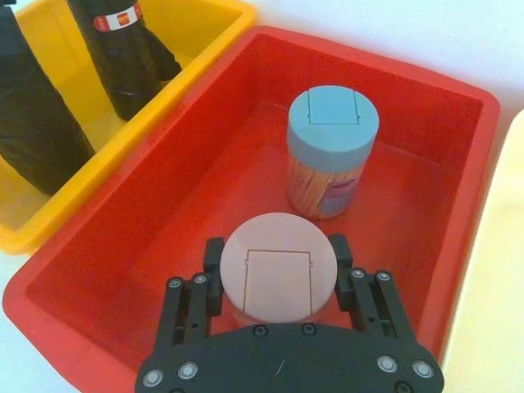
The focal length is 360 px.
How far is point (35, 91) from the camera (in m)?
0.20
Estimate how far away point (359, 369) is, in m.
0.10
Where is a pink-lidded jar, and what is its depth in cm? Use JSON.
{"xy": [277, 280], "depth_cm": 14.5}
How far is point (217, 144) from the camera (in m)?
0.27
